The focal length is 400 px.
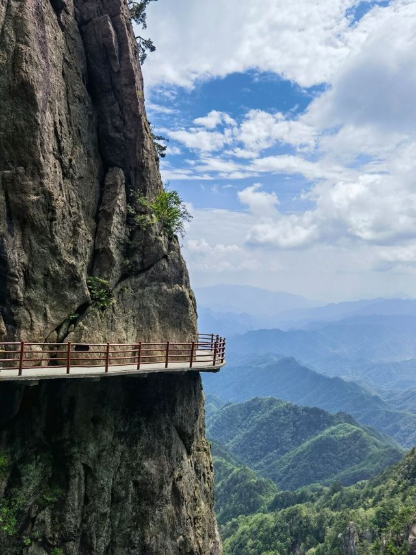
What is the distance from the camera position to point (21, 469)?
627 inches

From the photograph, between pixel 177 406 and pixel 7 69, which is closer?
pixel 7 69

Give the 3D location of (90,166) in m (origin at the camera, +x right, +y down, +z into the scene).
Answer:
(-6.25, -5.88, 21.16)

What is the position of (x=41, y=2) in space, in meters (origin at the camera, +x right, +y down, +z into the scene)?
(-7.81, -12.90, 18.80)

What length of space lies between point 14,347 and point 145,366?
5.97m

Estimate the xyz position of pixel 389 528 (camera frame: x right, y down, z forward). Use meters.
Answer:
(34.24, 47.29, 75.31)

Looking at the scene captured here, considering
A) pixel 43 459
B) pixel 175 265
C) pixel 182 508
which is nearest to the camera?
pixel 43 459

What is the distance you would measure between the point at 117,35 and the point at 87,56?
2.22m

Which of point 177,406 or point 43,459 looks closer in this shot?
point 43,459

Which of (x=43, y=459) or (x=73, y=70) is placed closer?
(x=43, y=459)

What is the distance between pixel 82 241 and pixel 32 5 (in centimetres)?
1071

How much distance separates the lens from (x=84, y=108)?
69.7 ft

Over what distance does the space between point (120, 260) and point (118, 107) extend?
887 cm

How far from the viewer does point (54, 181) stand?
18016 millimetres

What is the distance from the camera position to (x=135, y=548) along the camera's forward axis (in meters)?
17.8

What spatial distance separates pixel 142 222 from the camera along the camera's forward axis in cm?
2214

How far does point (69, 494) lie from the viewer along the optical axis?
16.6m

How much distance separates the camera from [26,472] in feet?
52.5

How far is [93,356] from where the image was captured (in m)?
19.0

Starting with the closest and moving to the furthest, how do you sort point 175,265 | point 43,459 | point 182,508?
1. point 43,459
2. point 182,508
3. point 175,265

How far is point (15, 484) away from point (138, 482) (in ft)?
17.5

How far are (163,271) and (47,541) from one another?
13.5 meters

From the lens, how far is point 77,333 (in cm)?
1852
